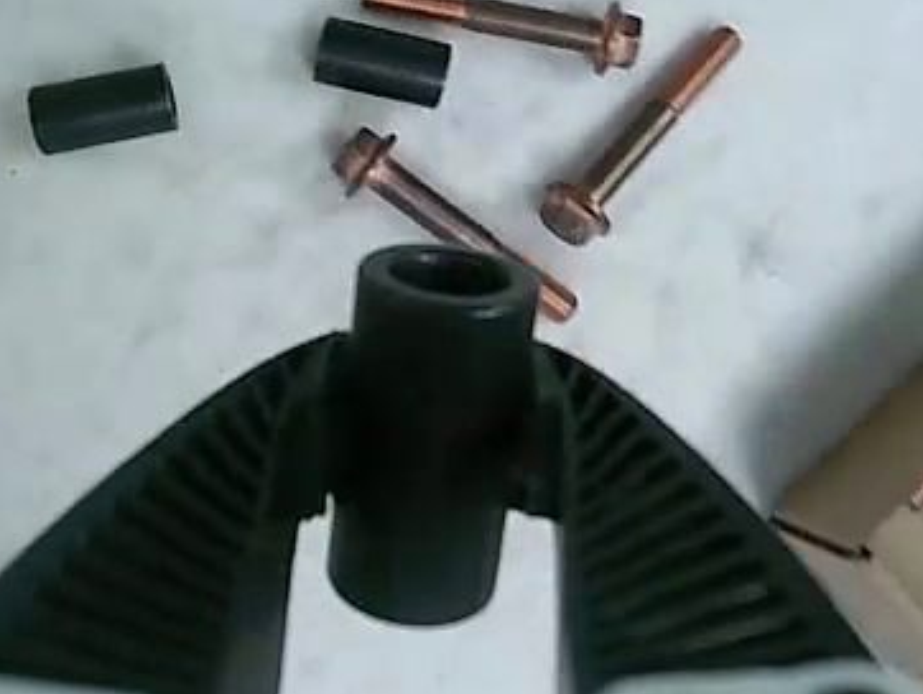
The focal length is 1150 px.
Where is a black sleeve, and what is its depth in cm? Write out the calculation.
Location: (434, 452)
Endpoints: (424, 627), (462, 248)
Size in pixels = sqrt((462 - 424)**2 + (627 - 248)**2) = 381 px
Actual size ~ 4.1 cm
Depth = focal length * actual size / size in pixels = 1150 * 4.1 / 381 = 12.4 cm
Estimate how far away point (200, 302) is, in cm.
28.7
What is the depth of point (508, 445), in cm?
12.1
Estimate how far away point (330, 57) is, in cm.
28.0
